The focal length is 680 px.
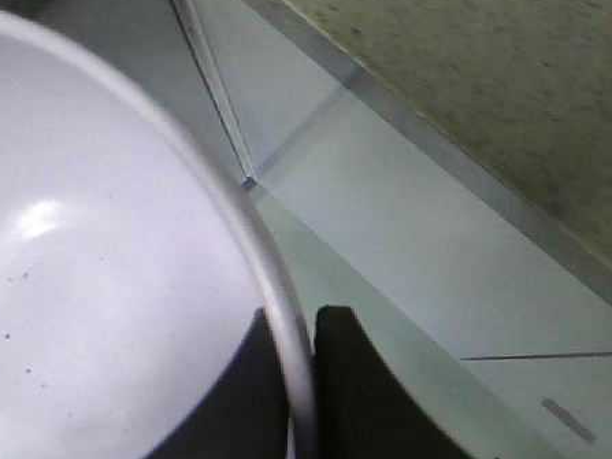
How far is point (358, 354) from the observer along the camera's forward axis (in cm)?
9.9

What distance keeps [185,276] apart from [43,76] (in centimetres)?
5.0

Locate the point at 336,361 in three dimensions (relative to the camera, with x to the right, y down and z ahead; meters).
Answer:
(0.004, 0.018, 0.097)

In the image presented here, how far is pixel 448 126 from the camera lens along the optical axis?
1.155 ft

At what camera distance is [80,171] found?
0.486 feet

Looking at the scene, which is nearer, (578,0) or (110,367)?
(110,367)

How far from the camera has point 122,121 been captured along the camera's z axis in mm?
132

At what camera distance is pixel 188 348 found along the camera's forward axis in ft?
0.49

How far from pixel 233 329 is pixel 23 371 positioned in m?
0.06

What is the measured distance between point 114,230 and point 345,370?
0.08m

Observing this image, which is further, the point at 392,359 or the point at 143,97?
the point at 392,359

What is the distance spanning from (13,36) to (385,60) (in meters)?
0.27

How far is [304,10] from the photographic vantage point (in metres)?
0.38

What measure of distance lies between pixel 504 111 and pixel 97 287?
0.26 metres

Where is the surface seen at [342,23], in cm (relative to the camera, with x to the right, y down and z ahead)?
(2.1, -11.5, 37.5)

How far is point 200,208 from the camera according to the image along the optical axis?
13.7cm

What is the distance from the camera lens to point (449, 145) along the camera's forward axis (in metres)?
0.36

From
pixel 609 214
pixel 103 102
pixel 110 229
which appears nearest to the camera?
pixel 103 102

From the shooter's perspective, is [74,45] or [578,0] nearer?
[74,45]

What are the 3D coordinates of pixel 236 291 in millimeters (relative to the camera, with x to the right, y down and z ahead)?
(-14, 12, 139)

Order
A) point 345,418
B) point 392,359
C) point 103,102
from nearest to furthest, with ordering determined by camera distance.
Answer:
point 345,418 < point 103,102 < point 392,359

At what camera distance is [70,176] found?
15.0cm

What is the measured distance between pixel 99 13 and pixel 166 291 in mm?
429
